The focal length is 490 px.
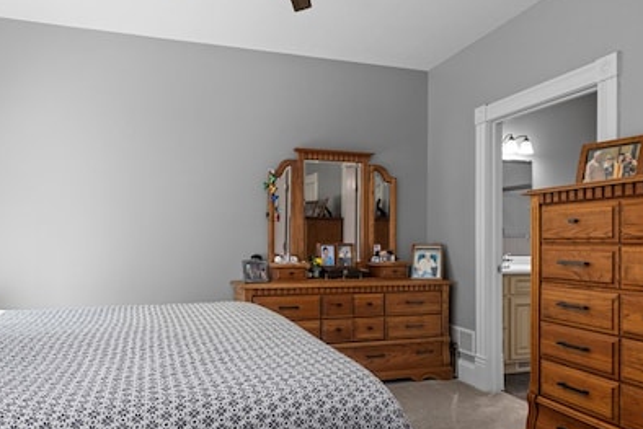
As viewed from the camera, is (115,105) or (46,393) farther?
(115,105)

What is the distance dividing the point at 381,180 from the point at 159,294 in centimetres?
208

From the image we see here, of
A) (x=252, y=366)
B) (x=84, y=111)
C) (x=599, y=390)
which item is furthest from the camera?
(x=84, y=111)

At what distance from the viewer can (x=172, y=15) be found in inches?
134

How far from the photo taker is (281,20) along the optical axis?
3513 mm

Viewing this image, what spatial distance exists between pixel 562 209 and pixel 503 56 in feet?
5.34

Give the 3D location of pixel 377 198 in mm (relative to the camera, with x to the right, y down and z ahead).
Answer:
(473, -129, 4279)

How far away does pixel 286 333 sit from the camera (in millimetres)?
1810

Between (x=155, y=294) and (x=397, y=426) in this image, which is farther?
(x=155, y=294)

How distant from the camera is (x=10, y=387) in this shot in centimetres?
111

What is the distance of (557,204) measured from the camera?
2.44 m

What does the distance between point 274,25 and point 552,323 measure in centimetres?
265

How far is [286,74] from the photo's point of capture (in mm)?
4109

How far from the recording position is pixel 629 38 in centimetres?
270

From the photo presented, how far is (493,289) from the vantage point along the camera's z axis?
3724mm

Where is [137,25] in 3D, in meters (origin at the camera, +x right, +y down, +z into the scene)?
(-1.32, -1.35, 3.54)

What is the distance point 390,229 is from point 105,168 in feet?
7.72

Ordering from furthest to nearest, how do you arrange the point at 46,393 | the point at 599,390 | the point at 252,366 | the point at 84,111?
the point at 84,111
the point at 599,390
the point at 252,366
the point at 46,393

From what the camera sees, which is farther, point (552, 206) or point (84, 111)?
point (84, 111)

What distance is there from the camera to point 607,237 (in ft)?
7.10

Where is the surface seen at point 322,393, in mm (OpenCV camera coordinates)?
(0, 439, 1170)

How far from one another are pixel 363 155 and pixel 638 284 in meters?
2.49

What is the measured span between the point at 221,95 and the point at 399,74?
160 cm
